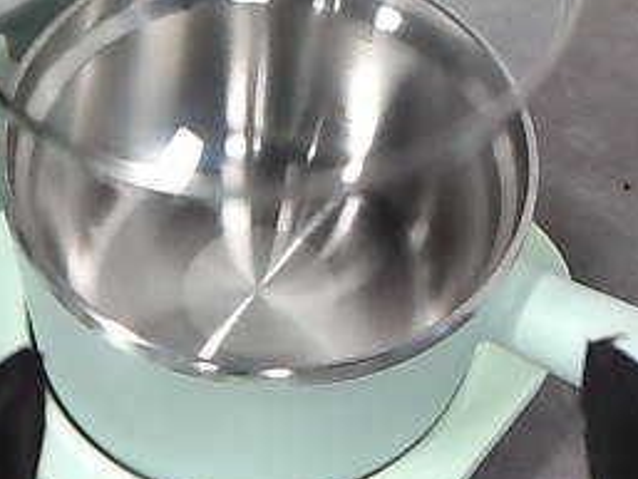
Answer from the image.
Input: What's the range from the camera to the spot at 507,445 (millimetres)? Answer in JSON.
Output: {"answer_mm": 432}
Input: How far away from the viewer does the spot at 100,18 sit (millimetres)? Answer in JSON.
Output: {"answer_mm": 340}
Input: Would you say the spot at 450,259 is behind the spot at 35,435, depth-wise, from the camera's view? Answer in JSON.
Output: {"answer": true}
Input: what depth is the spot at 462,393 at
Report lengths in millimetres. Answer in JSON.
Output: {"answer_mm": 379}
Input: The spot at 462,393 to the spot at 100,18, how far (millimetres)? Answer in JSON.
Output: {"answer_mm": 170}
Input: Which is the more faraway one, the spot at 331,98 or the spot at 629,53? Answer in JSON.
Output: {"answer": "spot at 629,53"}
